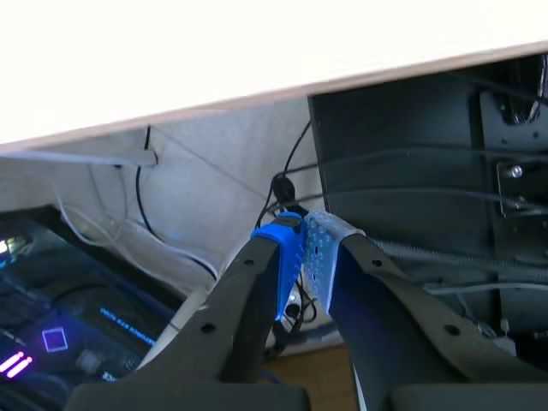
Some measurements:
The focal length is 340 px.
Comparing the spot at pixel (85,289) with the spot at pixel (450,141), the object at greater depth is the spot at pixel (85,289).
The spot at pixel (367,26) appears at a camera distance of 102 millimetres.
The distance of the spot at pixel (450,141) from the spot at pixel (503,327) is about 179 millimetres.
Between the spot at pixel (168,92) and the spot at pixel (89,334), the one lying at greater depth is the spot at pixel (89,334).
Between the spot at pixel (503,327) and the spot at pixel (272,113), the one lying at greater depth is the spot at pixel (272,113).
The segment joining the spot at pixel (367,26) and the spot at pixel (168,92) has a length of 65 millimetres.
